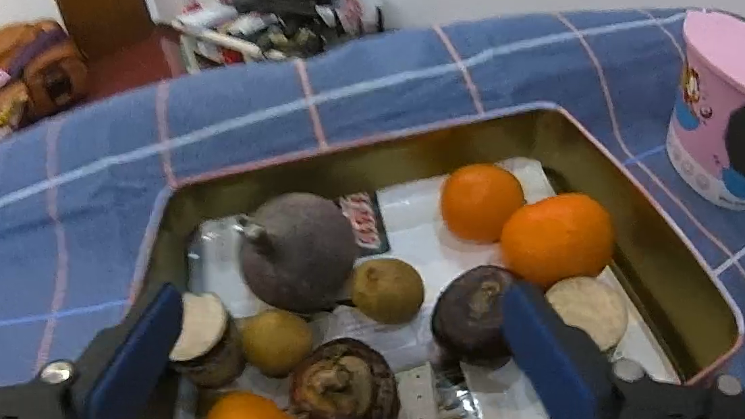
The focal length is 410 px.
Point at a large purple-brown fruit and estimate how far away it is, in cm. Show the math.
Pixel: (297, 249)
Endpoints: (277, 308), (315, 196)
Size in pixels = √((315 − 277)² + (308 − 196)²) = 118 px
True size ≈ 4.7 cm
Distance from the camera = focal length × true size / size in pixels = 410 × 4.7 / 118 = 16.3 cm
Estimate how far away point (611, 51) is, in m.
0.221
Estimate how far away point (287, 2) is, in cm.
154.9
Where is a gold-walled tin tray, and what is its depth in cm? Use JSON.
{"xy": [683, 306], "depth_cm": 10.7}
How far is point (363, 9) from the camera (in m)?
1.357
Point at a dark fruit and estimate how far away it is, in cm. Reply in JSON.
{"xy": [343, 395], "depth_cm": 11.8}
